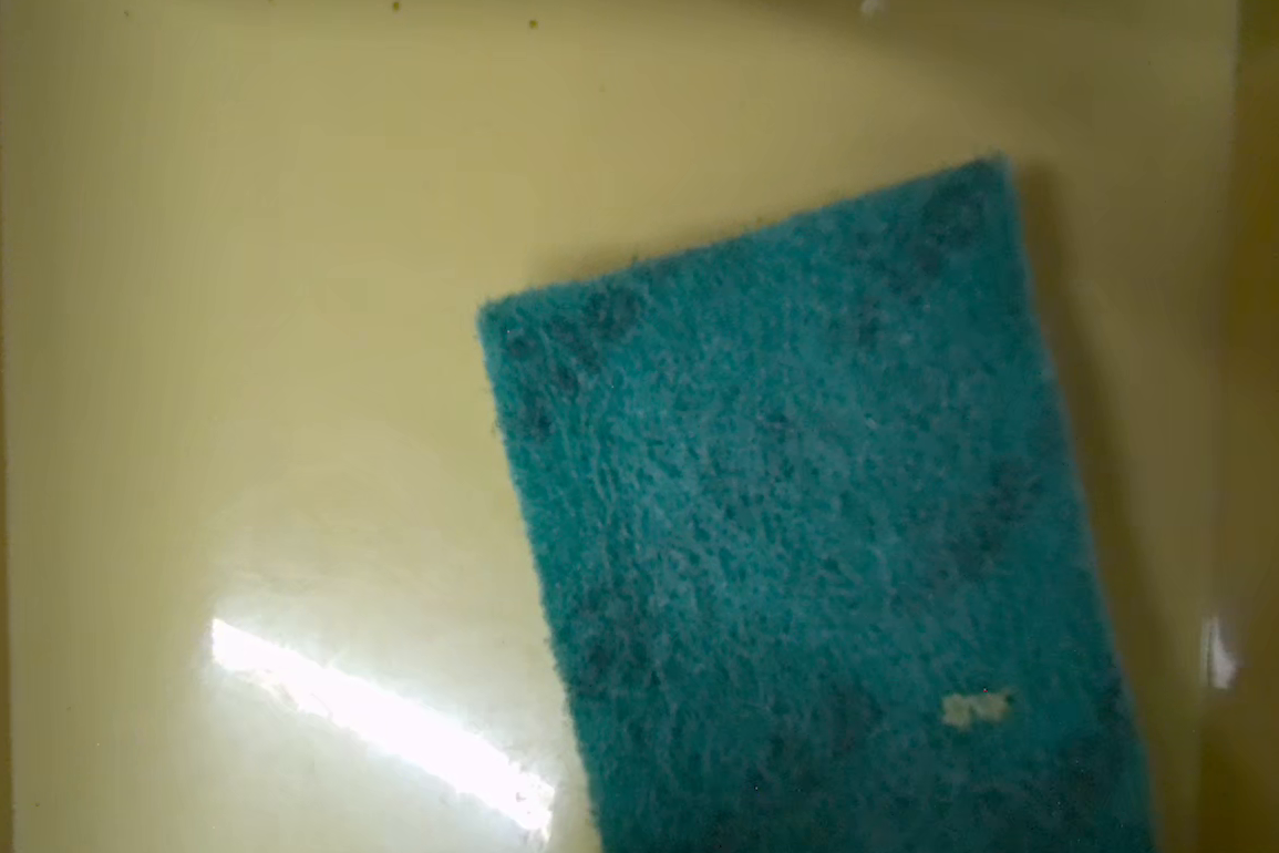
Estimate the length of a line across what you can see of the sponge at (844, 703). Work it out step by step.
Physical size ~ 6.7 cm
Edges: (583, 764), (1113, 642)
Size in pixels = sqrt((1113 - 583)**2 + (764 - 642)**2) = 544 px
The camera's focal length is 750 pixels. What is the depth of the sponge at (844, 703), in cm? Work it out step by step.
Distance from the camera = focal length * physical size / size in pixels = 750 * 6.7 / 544 = 9.2 cm
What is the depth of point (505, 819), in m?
0.119
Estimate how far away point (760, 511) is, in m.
0.092
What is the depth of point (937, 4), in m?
0.110
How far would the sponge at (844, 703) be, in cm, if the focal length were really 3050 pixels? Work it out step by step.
Distance from the camera = focal length * physical size / size in pixels = 3050 * 6.7 / 544 = 37.6 cm
